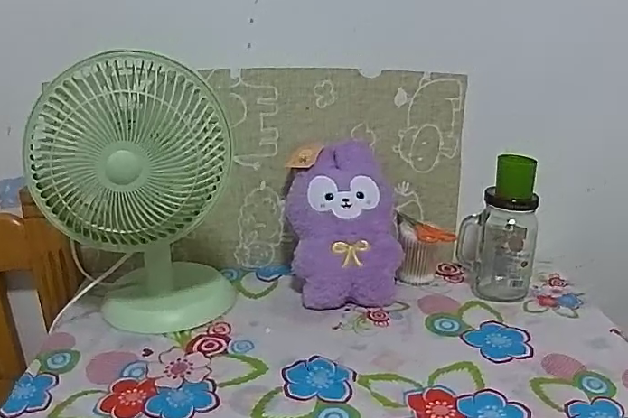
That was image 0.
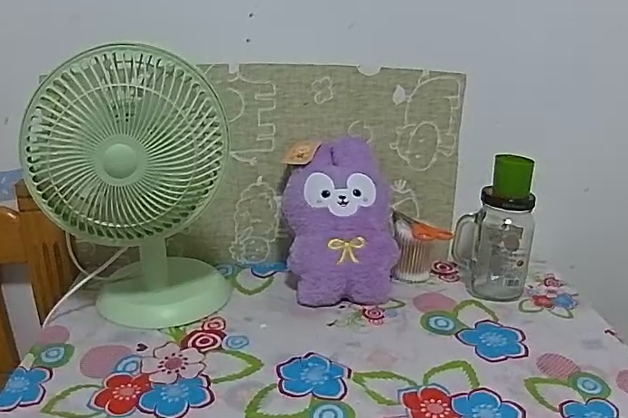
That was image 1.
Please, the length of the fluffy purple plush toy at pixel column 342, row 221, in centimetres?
22.2 centimetres

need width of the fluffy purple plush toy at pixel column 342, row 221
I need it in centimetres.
13.7 centimetres

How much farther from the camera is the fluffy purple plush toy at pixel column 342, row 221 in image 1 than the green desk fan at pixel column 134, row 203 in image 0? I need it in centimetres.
14.8 centimetres

